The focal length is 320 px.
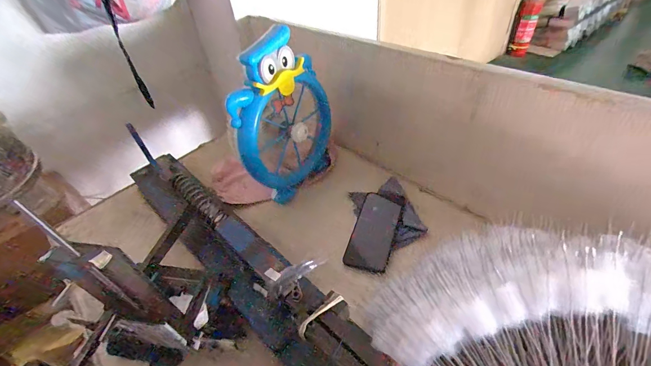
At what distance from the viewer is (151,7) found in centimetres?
72.1

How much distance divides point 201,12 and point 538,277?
107.4 cm

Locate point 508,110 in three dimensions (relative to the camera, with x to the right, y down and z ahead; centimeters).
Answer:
(26.5, -10.5, 46.1)

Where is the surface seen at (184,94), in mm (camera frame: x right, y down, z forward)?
(-461, -288, 1036)

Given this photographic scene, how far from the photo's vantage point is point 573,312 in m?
0.307

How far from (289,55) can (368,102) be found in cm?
19.2

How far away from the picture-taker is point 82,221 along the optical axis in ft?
2.370

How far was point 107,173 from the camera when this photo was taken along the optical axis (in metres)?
1.100

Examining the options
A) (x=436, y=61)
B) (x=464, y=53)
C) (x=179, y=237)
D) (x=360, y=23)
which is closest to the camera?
(x=436, y=61)

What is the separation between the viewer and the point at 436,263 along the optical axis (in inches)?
16.01

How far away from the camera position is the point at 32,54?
0.590 m

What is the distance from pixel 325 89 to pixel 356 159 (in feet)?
0.544

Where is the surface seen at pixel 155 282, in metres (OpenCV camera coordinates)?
(-0.228, 0.133, 0.425)

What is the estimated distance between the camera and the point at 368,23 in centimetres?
146.2

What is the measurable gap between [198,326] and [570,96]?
0.559 metres

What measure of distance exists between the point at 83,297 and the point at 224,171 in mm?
343

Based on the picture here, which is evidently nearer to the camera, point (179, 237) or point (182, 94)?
point (179, 237)

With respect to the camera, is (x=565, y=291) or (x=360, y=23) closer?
(x=565, y=291)

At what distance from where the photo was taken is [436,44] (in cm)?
190.1

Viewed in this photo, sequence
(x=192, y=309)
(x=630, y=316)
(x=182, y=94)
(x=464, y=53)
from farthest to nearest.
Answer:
(x=464, y=53)
(x=182, y=94)
(x=192, y=309)
(x=630, y=316)

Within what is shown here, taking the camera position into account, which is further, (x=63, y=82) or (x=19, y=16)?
(x=63, y=82)

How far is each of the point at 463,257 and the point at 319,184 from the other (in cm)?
37.3

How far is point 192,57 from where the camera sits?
1.011 meters
